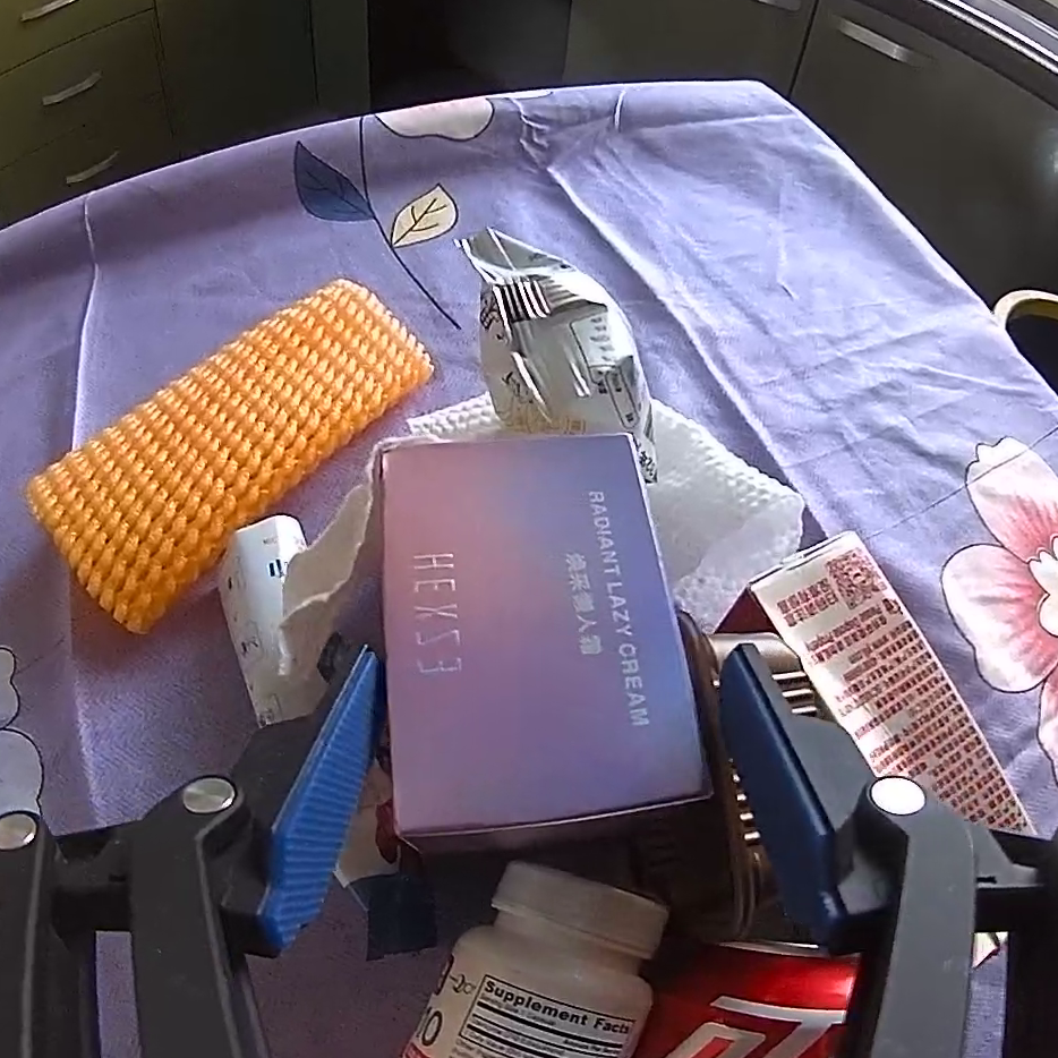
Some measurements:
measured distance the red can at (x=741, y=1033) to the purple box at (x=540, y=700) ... 0.081 m.
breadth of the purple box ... 0.050 m.
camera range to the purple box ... 0.111 m.
